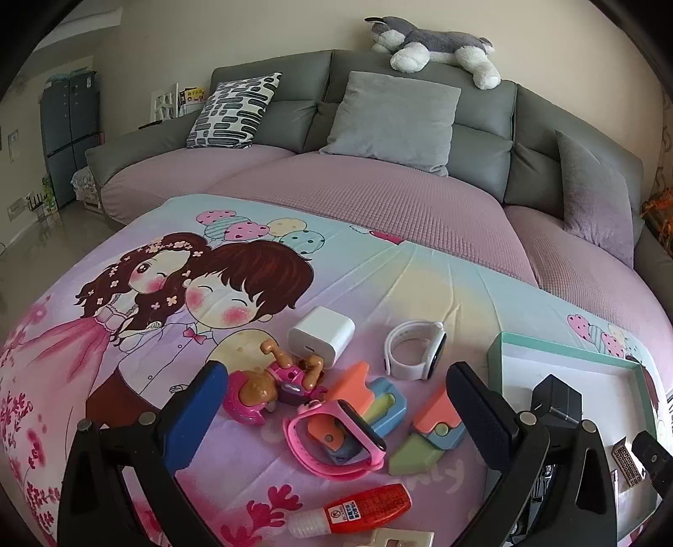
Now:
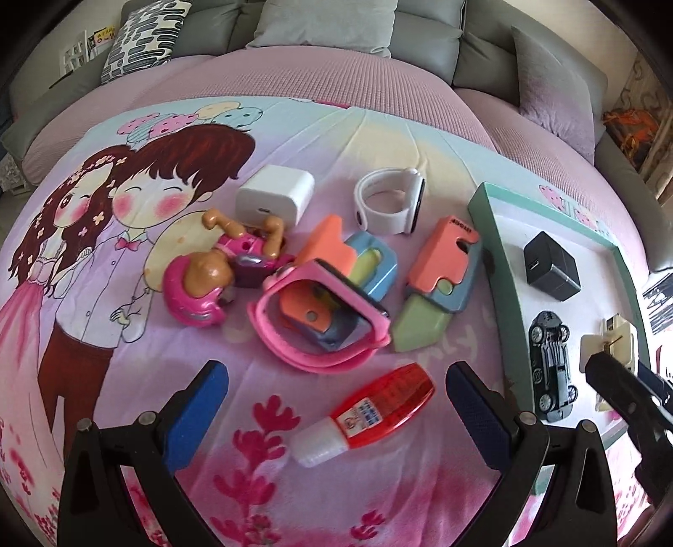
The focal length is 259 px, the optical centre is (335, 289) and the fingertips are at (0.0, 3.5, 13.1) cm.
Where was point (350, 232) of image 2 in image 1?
[375, 375]
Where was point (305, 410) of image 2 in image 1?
[308, 500]
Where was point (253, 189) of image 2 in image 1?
[303, 330]
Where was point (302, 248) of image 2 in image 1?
[333, 384]
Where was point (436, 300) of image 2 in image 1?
[431, 439]
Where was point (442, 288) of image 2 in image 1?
[438, 430]
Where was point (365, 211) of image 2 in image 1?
[390, 361]
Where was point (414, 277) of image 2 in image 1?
[417, 420]
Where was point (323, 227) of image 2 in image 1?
[353, 371]
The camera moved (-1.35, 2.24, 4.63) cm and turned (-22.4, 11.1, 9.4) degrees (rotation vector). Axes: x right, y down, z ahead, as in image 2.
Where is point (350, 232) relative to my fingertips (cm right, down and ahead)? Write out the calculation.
Match in image 1: (375, 375)
Lens distortion: too large to triangulate
Depth ≈ 17.2 cm
Right of the camera = (x - centre x) * depth / focal length = (350 - 335) * 17.2 / 259 = 1.0 cm
Down from the camera = (y - centre y) * depth / focal length = (232 - 289) * 17.2 / 259 = -3.8 cm
From the fingertips = (right, down, depth) - fingertips = (1.0, -3.8, 17.2) - (0.0, 3.5, 13.1) = (1.0, -7.3, 4.1) cm
Would closing now pinch that exact spot? no
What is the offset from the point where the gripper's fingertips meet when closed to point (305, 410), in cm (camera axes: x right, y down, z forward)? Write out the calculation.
Match in image 1: (308, 500)
Lens distortion: too large to triangulate
Depth ≈ 12.0 cm
Right of the camera ≈ -1.5 cm
Down from the camera ≈ 6.1 cm
From the fingertips = (right, down, depth) - fingertips = (-1.5, 6.1, 12.0) - (0.0, 3.5, 13.1) = (-1.5, 2.6, -1.1) cm
Would closing now pinch that exact spot? no
